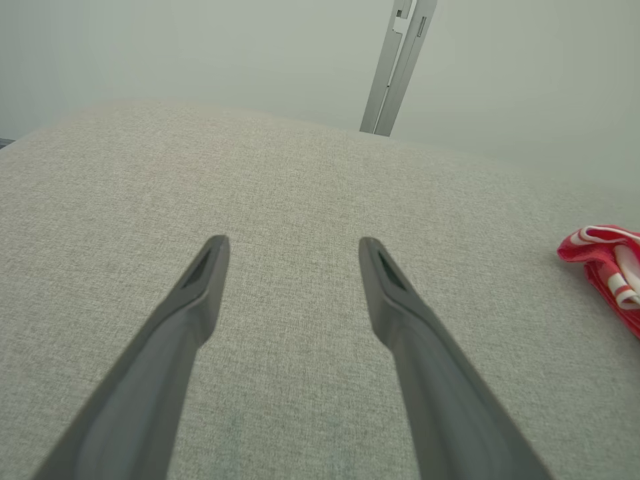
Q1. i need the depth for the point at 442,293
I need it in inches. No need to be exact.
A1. 9 inches.

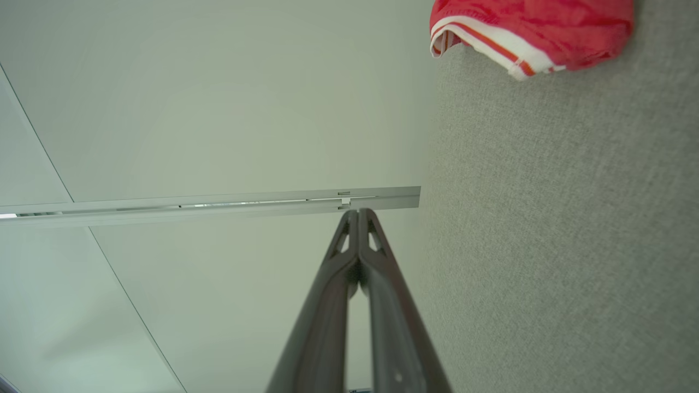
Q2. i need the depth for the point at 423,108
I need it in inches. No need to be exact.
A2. 26 inches.

